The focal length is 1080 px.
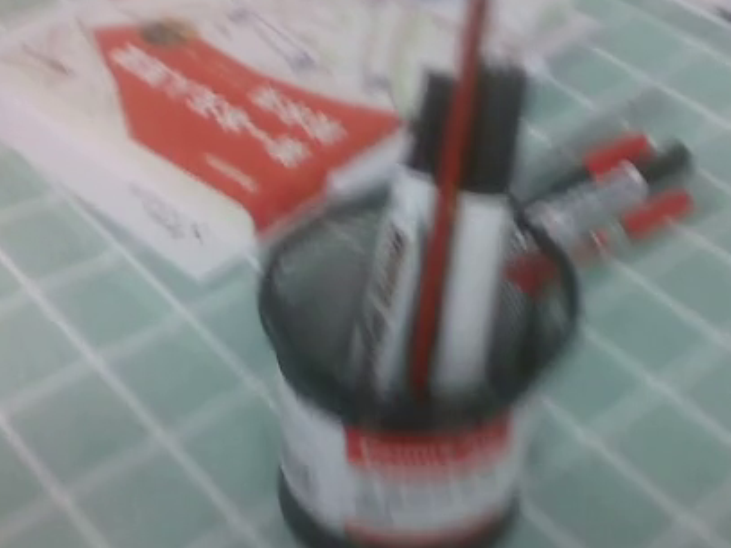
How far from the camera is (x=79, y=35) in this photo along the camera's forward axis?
0.548 metres

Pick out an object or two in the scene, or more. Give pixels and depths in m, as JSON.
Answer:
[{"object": "holder", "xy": [405, 471], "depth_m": 0.307}, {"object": "pen", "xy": [451, 167], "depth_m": 0.298}]

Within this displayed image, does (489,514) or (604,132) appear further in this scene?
(604,132)

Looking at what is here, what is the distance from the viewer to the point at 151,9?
565 millimetres

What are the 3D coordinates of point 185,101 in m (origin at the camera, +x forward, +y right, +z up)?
(0.506, -0.083, 0.079)

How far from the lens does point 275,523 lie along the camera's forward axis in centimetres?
36.5

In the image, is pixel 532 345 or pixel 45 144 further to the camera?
pixel 45 144

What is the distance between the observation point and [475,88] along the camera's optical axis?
0.962 ft

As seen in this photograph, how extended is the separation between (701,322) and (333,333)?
18.4cm

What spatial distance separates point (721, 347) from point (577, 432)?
7.8cm

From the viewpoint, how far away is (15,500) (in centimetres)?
37.2

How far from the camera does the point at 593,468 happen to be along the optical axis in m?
0.386

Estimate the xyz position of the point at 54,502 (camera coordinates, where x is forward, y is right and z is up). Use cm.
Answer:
(37.2, -10.5, -7.8)

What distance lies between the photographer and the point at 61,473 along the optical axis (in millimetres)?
380

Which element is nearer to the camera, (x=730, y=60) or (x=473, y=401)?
(x=473, y=401)

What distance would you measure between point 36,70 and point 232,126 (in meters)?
0.105

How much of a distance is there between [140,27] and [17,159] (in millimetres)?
97

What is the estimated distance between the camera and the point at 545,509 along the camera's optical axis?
0.372m
